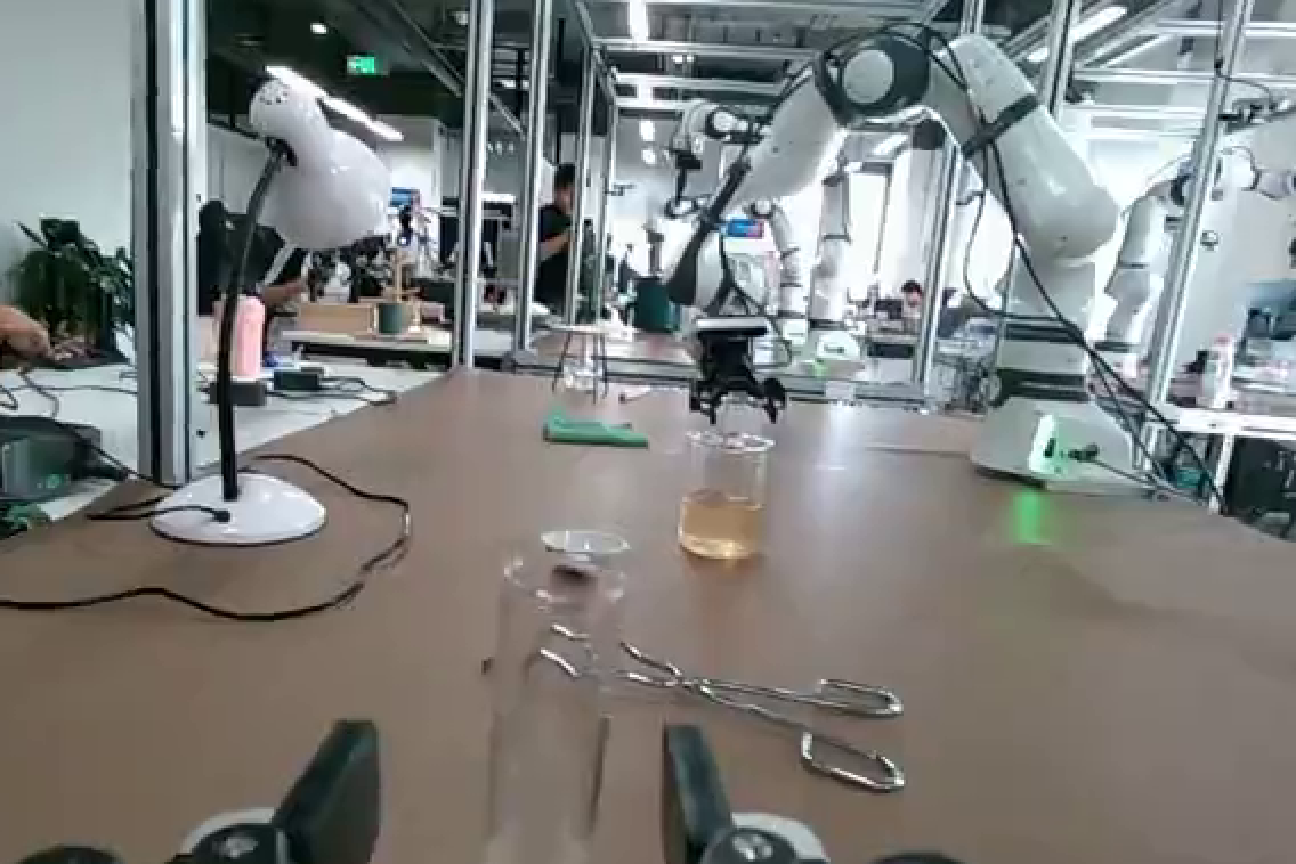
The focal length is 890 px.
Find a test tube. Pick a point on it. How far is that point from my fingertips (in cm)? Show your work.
Where the fingertips would meet: pixel (523, 760), depth ≈ 15.6 cm
Test tube: pixel (523, 853), depth ≈ 17.0 cm
Forward = object depth − fingertip depth = 17.0 − 15.6 = 1.4 cm
Right of the fingertips ≈ -0.1 cm
Down from the fingertips ≈ 2.3 cm
Straight-line distance = √(forward² + right² + down²) = √(1.4² + (-0.1)² + 2.3²) = 2.7 cm
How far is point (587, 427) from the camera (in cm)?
130.7
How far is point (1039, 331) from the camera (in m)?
1.189
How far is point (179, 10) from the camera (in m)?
0.751
